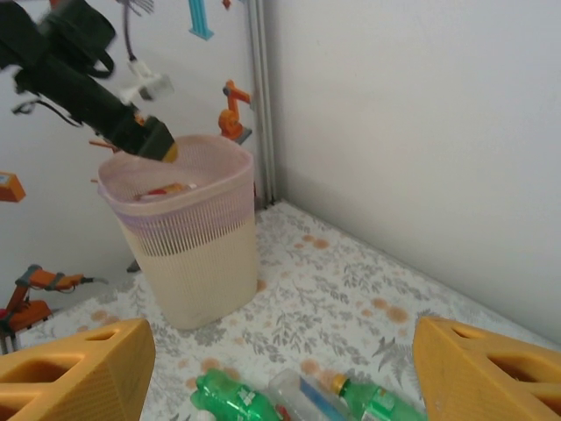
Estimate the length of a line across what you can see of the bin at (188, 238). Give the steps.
Actual size ≈ 22.1 cm
Edge pixels: (133, 254), (253, 190)
Apparent size = √((253 - 133)² + (254 - 190)²) = 136 px
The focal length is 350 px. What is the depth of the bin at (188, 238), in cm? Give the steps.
Depth = focal length × actual size / apparent size = 350 × 22.1 / 136 = 56.9 cm
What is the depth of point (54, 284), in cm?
77.0
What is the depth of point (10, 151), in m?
0.63
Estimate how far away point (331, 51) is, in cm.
76.8
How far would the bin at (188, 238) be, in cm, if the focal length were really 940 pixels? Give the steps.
Depth = focal length × actual size / apparent size = 940 × 22.1 / 136 = 152.8 cm
